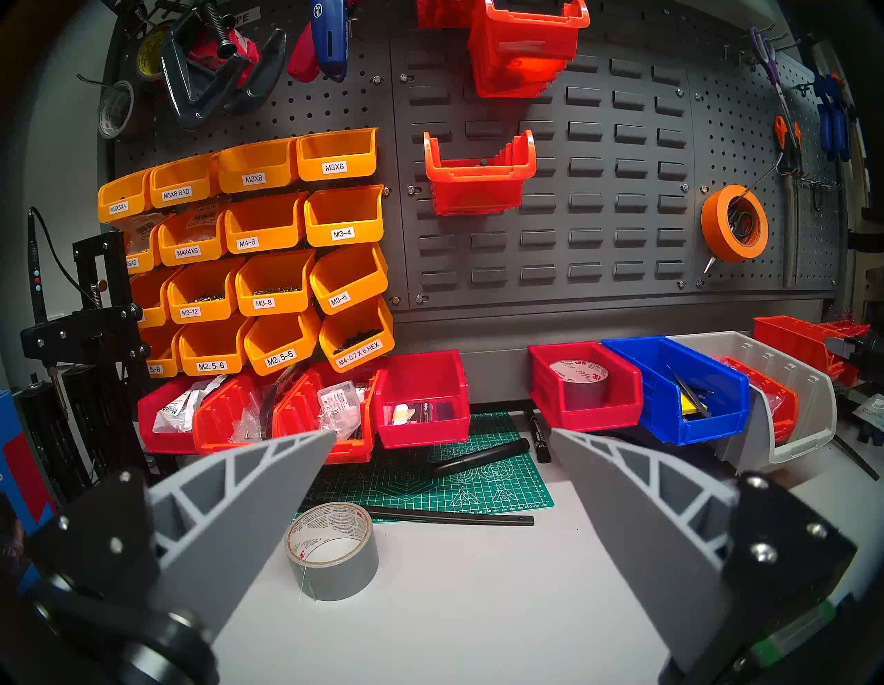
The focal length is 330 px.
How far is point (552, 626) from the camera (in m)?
0.252
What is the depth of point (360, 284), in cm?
40.2
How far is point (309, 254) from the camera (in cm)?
44.3
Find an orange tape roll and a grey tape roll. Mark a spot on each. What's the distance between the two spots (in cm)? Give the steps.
Orange tape roll: pixel (726, 246), depth ≈ 43.5 cm
Grey tape roll: pixel (329, 543), depth ≈ 34.6 cm
Difference in the image plane ≈ 65.3 cm
Depth difference = 43.5 − 34.6 = 8.9 cm
Straight-line distance = √(difference in the image plane² + depth difference²) = √(65.3² + 8.9²) = 65.9 cm
